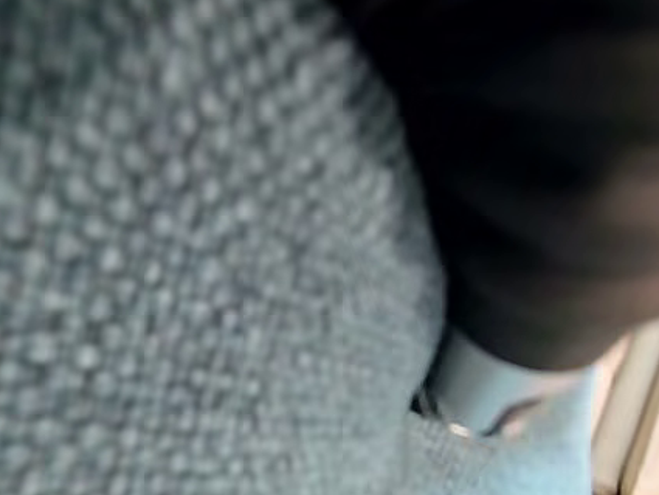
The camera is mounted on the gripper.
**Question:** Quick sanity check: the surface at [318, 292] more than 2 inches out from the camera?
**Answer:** Yes.

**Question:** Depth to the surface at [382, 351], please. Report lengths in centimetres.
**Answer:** Maybe 8.1 centimetres.

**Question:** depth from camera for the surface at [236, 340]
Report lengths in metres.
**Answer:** About 0.065 metres.

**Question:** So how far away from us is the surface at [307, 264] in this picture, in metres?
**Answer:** 0.069 metres, roughly.

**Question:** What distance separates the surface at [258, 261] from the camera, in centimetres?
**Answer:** I'd estimate 6.5 centimetres.

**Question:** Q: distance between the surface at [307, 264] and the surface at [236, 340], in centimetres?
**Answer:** Best guess: 1.5 centimetres.

